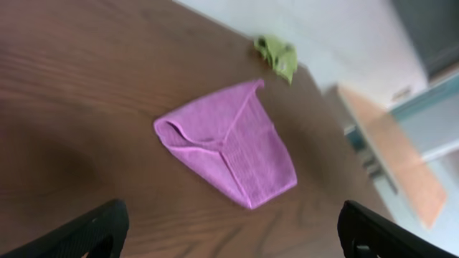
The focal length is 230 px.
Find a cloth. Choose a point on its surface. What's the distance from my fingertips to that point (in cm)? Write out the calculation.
Where the fingertips would meet: pixel (229, 212), depth ≈ 9.5 cm
Cloth: pixel (217, 133), depth ≈ 41.4 cm
Forward = object depth - fingertip depth = 41.4 - 9.5 = 31.9 cm
Right of the fingertips ≈ -2.3 cm
Down from the fingertips ≈ -2.7 cm
Straight-line distance = √(forward² + right² + down²) = √(31.9² + (-2.3)² + (-2.7)²) = 32.1 cm
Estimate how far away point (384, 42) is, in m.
1.124
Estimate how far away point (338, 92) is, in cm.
121.8
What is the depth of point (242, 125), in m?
0.477
